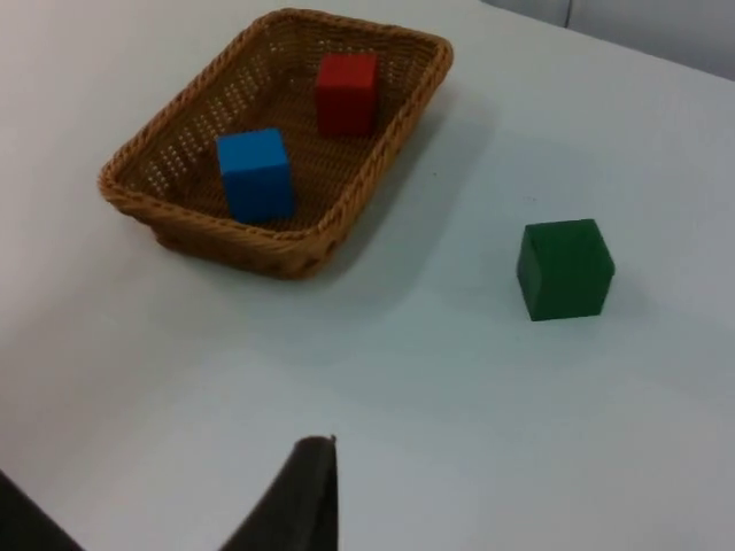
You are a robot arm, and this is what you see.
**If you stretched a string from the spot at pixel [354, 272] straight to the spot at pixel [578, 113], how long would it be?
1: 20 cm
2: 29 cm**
2

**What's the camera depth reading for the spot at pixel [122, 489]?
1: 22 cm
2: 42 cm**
2

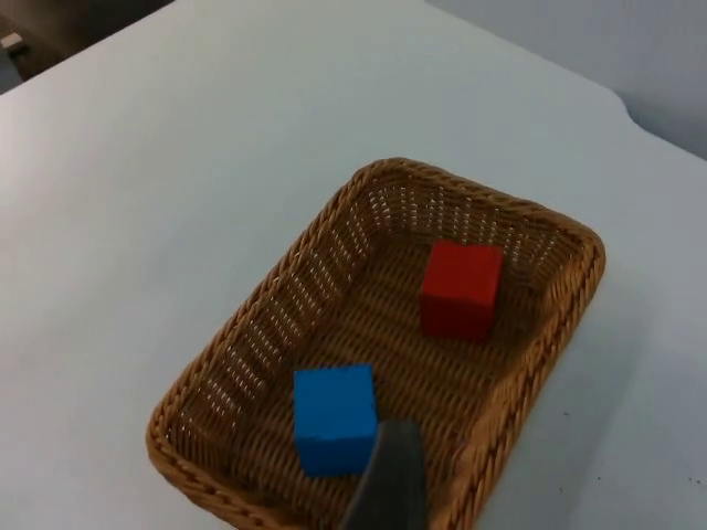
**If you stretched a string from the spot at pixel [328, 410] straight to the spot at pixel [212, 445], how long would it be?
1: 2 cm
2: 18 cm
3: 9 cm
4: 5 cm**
3

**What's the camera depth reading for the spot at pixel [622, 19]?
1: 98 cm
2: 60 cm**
2

